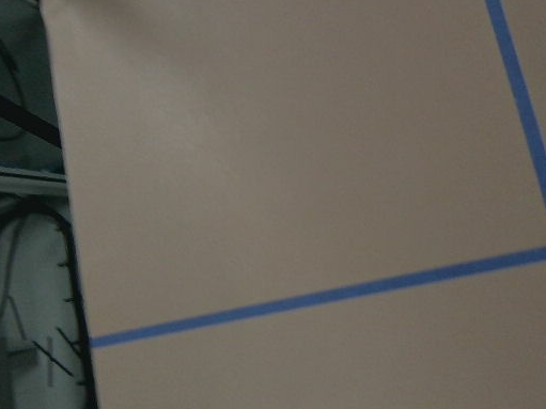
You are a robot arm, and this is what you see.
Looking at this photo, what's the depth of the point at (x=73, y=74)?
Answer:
491 millimeters
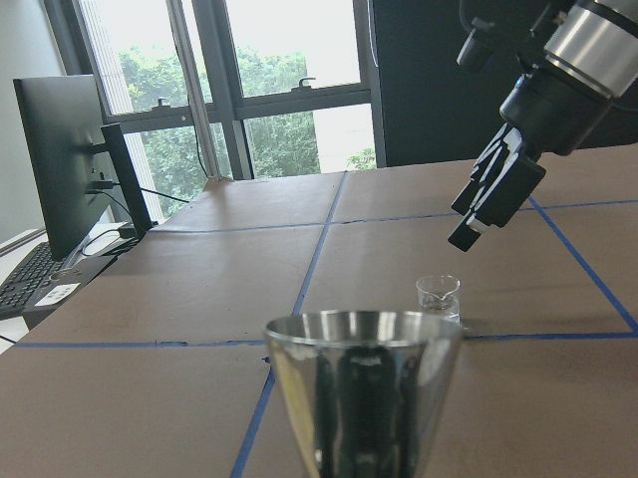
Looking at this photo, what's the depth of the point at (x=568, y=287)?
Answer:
607 millimeters
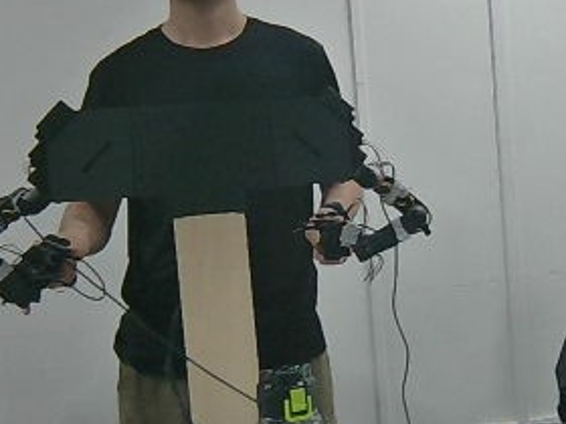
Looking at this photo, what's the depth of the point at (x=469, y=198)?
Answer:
2733 millimeters
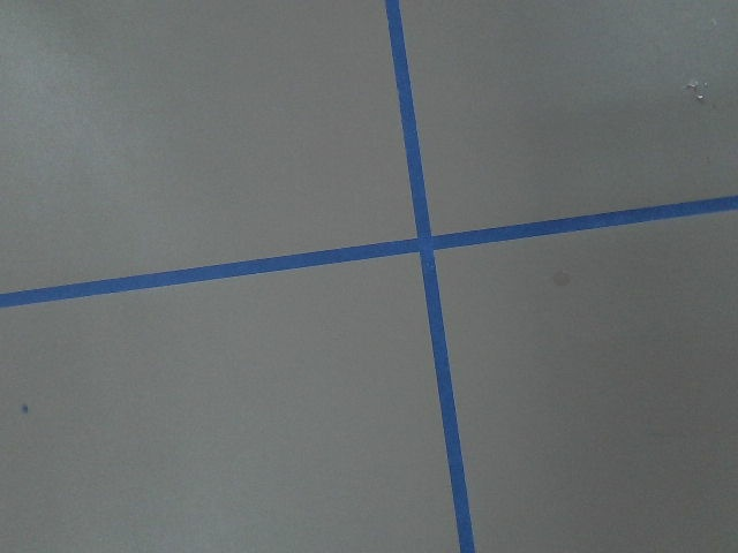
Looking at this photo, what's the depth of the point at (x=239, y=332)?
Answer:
383 millimeters
